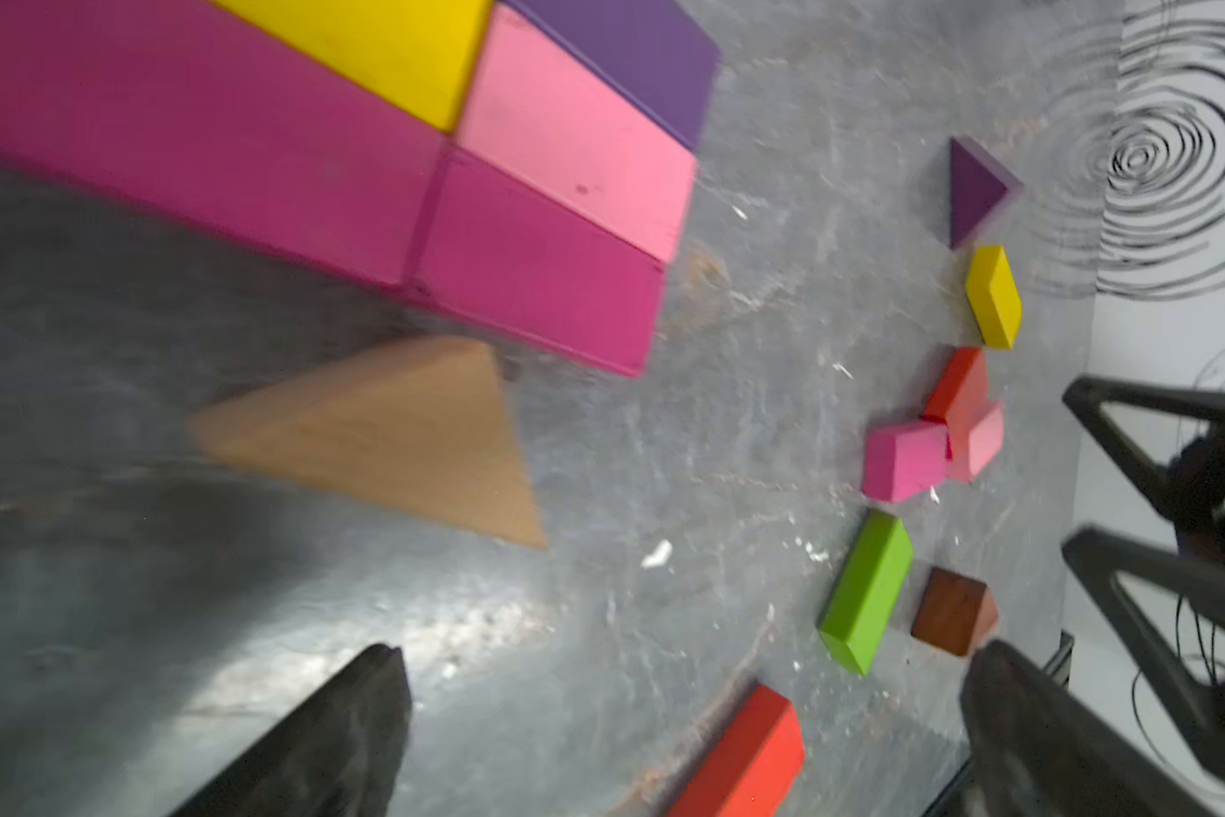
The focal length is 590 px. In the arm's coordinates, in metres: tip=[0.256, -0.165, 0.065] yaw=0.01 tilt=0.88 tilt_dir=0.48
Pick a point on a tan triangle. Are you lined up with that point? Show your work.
Tan triangle: at (387, 426)
Spot straight below the gripper: (490, 546)
Offset right in the image ≈ -0.031 m
Offset up in the image ≈ 0.038 m
Image right, in the arm's axes = (cos(yaw), sin(yaw)) = (cos(0.01), sin(0.01)) = (1.000, 0.010)
Image up, in the arm's axes = (-sin(yaw), cos(yaw)) = (-0.010, 1.000)
Move = offset right × image right + offset up × image up = -0.031 × (1.000, 0.010) + 0.038 × (-0.010, 1.000) = (-0.031, 0.038) m
Goal = tip + move = (0.256, -0.165) + (-0.031, 0.038) = (0.225, -0.127) m
Length of the move = √((-0.031)² + 0.038²) = 0.049 m
Lined up (within 0.02 m)? 0.049 ≥ 0.02, so no
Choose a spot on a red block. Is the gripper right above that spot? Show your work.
Red block: at (725, 807)
Spot straight below the gripper: (490, 546)
Offset right in the image ≈ 0.068 m
Offset up in the image ≈ -0.099 m
Image right, in the arm's axes = (cos(yaw), sin(yaw)) = (cos(0.01), sin(0.01)) = (1.000, 0.010)
Image up, in the arm's axes = (-sin(yaw), cos(yaw)) = (-0.010, 1.000)
Move = offset right × image right + offset up × image up = 0.068 × (1.000, 0.010) + (-0.099) × (-0.010, 1.000) = (0.069, -0.098) m
Goal = tip + move = (0.256, -0.165) + (0.069, -0.098) = (0.325, -0.263) m
Length of the move = √(0.069² + (-0.098)²) = 0.120 m
Lined up (within 0.02 m)? 0.120 ≥ 0.02, so no
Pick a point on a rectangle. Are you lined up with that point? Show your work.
Rectangle: at (44, 55)
Spot straight below the gripper: (490, 546)
Offset right in the image ≈ -0.063 m
Offset up in the image ≈ 0.086 m
Image right, in the arm's axes = (cos(yaw), sin(yaw)) = (cos(0.01), sin(0.01)) = (1.000, 0.010)
Image up, in the arm's axes = (-sin(yaw), cos(yaw)) = (-0.010, 1.000)
Move = offset right × image right + offset up × image up = -0.063 × (1.000, 0.010) + 0.086 × (-0.010, 1.000) = (-0.064, 0.085) m
Goal = tip + move = (0.256, -0.165) + (-0.064, 0.085) = (0.192, -0.080) m
Length of the move = √((-0.064)² + 0.085²) = 0.106 m
Lined up (within 0.02 m)? 0.106 ≥ 0.02, so no
